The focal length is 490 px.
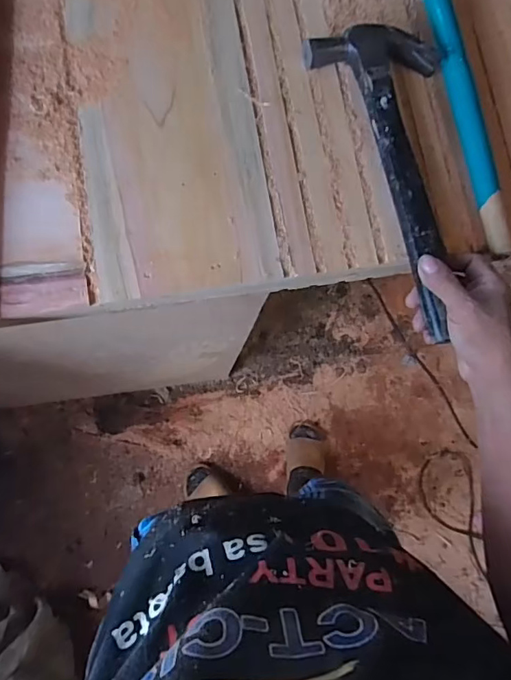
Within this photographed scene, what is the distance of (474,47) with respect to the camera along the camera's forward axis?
525 mm

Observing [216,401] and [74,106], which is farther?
[216,401]

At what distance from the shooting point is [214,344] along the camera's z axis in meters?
1.10

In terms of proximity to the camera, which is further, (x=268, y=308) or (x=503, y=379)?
(x=268, y=308)

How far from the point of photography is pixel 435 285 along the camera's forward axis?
1.435 feet

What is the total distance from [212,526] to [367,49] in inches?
18.61

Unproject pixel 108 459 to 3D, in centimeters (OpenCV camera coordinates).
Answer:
(-37.8, 30.8, 126.1)

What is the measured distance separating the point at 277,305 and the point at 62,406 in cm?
62.5

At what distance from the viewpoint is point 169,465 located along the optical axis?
51.20 inches

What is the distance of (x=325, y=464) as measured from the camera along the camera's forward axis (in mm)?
1328

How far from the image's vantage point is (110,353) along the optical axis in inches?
39.96

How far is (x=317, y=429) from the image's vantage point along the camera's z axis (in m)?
1.33

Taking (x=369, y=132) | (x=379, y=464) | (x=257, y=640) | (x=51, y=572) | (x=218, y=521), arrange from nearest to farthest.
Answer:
(x=257, y=640) → (x=218, y=521) → (x=369, y=132) → (x=51, y=572) → (x=379, y=464)

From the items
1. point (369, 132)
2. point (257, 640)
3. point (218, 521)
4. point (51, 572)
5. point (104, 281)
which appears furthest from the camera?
point (51, 572)

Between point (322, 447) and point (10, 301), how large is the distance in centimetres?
102.5

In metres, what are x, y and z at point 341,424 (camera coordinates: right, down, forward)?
(0.238, 0.235, 1.359)

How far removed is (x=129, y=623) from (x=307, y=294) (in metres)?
1.12

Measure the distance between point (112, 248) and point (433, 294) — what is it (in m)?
0.30

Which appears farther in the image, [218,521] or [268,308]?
[268,308]

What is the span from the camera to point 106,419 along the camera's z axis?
4.145 feet

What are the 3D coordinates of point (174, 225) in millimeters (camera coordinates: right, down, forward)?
(-77, -109, 461)

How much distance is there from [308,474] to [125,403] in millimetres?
510

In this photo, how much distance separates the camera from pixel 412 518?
1313 millimetres
